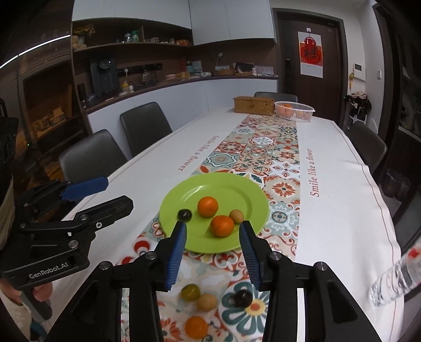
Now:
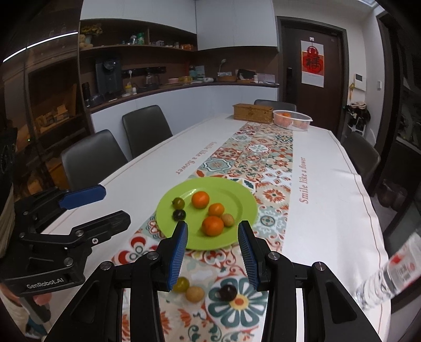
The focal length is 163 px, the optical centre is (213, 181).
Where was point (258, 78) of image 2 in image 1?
[257, 71]
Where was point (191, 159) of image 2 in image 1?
[193, 155]
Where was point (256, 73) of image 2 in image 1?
[254, 65]
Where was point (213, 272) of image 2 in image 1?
[225, 276]
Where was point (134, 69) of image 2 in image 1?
[129, 68]
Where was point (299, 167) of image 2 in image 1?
[307, 158]
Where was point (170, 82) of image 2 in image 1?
[167, 78]
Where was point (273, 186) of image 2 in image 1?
[282, 180]
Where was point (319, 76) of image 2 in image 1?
[318, 67]
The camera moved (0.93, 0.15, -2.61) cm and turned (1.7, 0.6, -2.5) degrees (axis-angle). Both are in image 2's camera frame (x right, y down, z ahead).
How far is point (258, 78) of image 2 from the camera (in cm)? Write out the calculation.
Same point in image 1: (257, 71)
Lens distortion: too large to triangulate
Depth by eye: about 172.9 cm
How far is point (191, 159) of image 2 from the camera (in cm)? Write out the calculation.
Same point in image 1: (193, 155)
Lens distortion: small
With the camera's turn undone = (193, 155) rotated by (-1.7, -0.6, 2.5) degrees = (192, 159)
Parallax in x = 192 - 191 = 1 px, too small to triangulate
Depth by eye: about 57.2 cm
